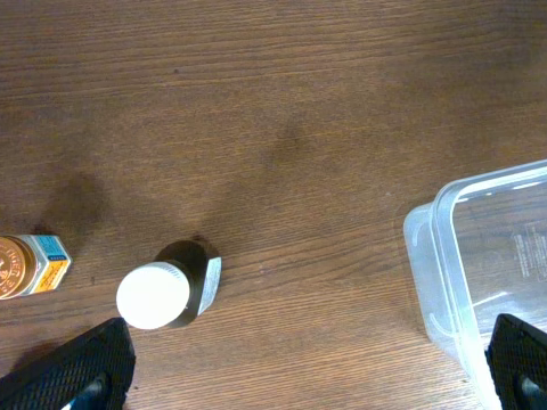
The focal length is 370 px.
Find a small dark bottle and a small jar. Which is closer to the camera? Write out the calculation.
Small dark bottle: pixel (168, 289), depth ≈ 17.4 cm
Small jar: pixel (15, 265), depth ≈ 22.3 cm
Depths: 17.4 < 22.3
Closer: small dark bottle
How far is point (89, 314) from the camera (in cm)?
27.3
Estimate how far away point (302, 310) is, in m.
0.286
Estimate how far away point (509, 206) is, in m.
0.307
